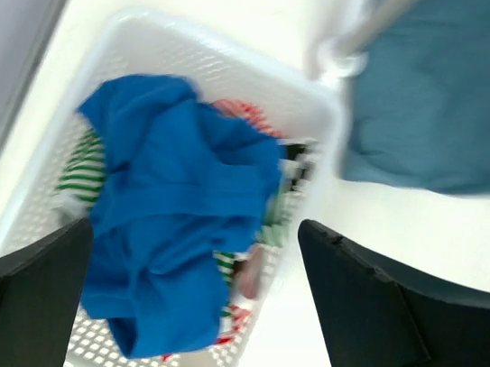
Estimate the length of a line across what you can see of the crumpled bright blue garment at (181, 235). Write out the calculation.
True size ≈ 24.0 cm
Edges: (179, 77), (183, 351)
Size in pixels = √((183 − 179)² + (351 − 77)²) = 274 px
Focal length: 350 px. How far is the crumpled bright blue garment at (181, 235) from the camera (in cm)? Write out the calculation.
Distance from the camera = focal length × true size ÷ size in pixels = 350 × 24.0 ÷ 274 = 30.7 cm
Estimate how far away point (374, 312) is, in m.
0.088
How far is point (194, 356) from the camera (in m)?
0.383
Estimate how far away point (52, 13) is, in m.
0.486
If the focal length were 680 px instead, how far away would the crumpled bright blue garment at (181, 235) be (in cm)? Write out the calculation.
Distance from the camera = focal length × true size ÷ size in pixels = 680 × 24.0 ÷ 274 = 59.6 cm
